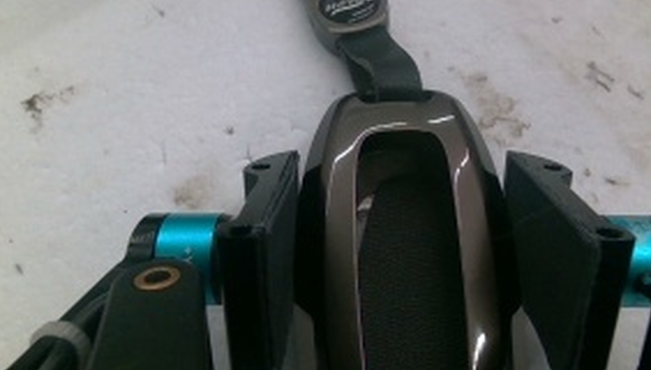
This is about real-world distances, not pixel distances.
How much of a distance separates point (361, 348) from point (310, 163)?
0.123ft

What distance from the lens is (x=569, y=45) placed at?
0.13 meters

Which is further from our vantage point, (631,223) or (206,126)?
(206,126)

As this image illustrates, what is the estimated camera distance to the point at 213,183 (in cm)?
12.0

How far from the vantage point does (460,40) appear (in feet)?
0.44

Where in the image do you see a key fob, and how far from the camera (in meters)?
(412, 292), 0.090 meters

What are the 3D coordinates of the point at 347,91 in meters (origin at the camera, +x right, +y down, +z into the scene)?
(0.006, -0.023, 0.123)

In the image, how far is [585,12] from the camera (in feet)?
0.45

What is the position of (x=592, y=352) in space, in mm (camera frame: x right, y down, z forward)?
(40, 25, 72)

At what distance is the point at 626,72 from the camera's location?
126 millimetres

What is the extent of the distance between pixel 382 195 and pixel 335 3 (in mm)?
63

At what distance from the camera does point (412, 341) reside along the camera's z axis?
0.285 feet

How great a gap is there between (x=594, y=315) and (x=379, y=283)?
0.118 feet

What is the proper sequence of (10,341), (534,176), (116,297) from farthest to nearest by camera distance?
(10,341)
(534,176)
(116,297)

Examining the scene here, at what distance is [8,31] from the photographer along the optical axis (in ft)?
0.48

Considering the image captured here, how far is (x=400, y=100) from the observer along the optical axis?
4.13 inches

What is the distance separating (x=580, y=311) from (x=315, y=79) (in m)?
0.09

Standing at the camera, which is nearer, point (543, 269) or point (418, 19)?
point (543, 269)
